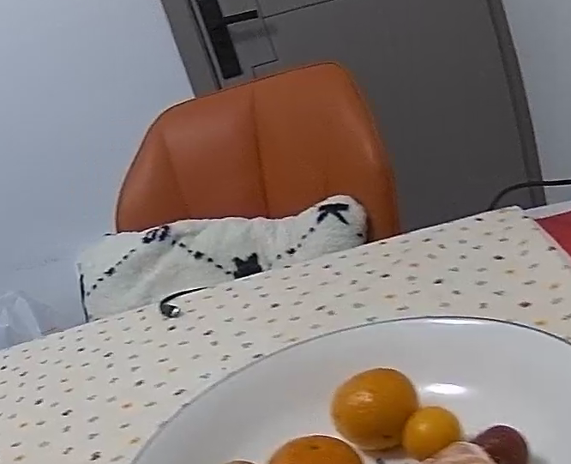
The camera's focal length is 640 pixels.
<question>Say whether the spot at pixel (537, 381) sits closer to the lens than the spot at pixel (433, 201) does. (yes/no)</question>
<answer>Yes</answer>
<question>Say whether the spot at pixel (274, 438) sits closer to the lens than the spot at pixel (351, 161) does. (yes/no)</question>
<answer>Yes</answer>
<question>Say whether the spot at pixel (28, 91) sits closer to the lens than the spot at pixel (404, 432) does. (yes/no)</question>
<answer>No</answer>
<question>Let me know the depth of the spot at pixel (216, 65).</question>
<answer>1733 mm</answer>
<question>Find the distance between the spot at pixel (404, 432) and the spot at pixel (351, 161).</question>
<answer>668 mm</answer>
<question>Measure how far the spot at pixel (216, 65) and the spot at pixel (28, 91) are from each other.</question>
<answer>552 mm</answer>
